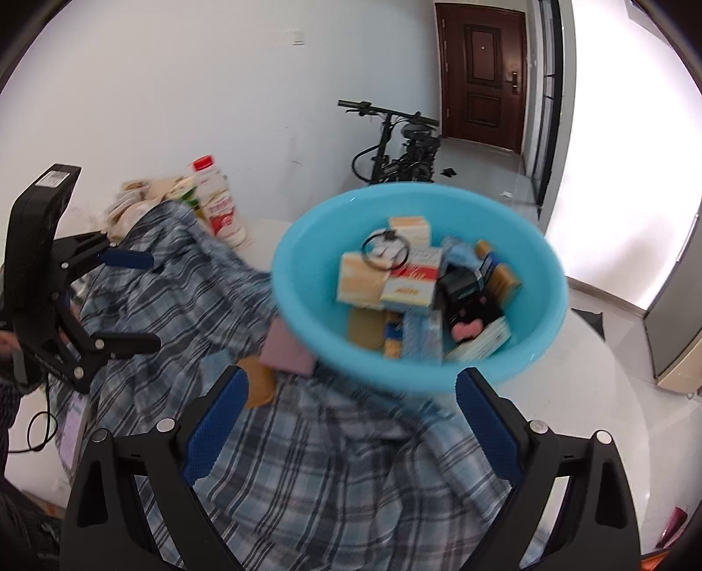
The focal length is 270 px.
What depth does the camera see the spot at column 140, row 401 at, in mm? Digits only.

246

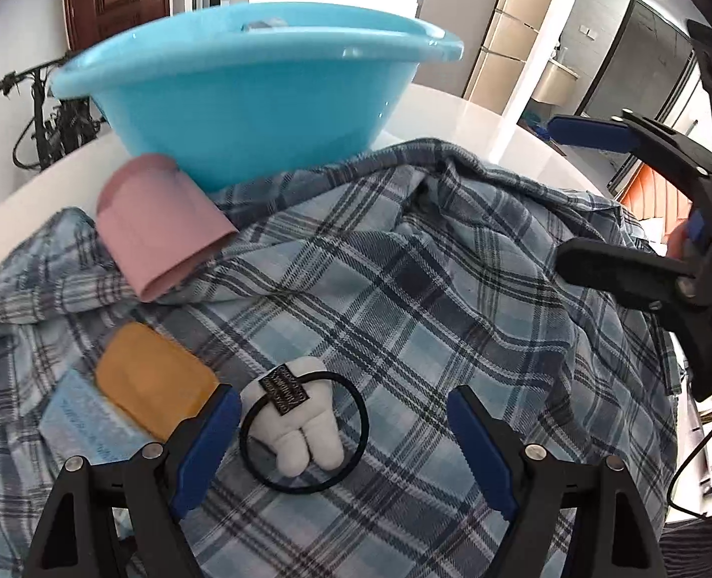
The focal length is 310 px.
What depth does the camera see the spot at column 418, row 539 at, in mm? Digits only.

93

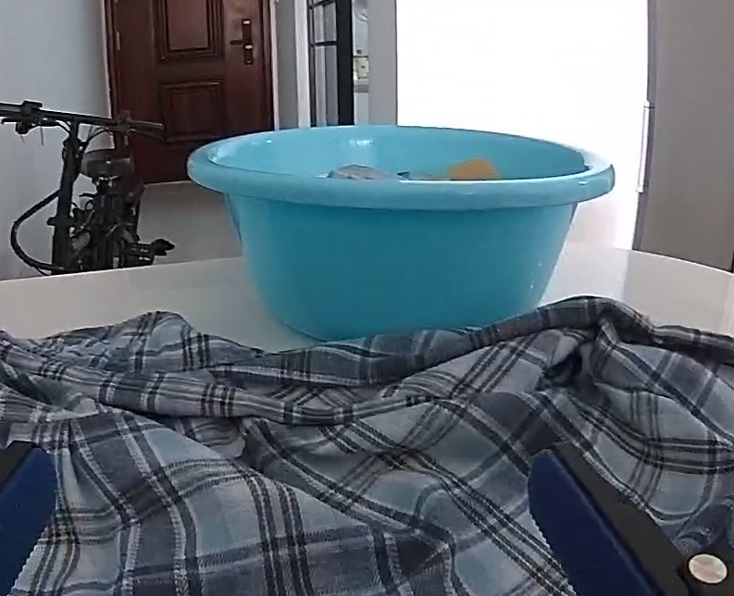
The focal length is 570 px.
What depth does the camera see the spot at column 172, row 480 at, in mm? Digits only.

203

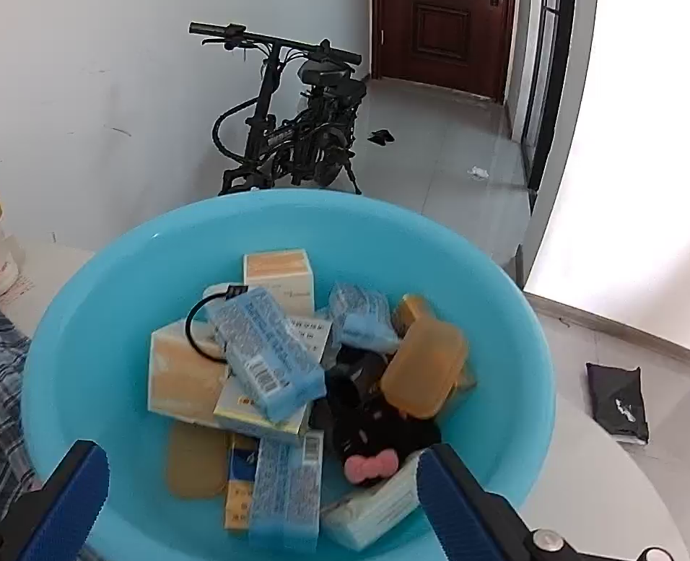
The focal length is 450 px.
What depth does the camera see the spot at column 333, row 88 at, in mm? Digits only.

1669

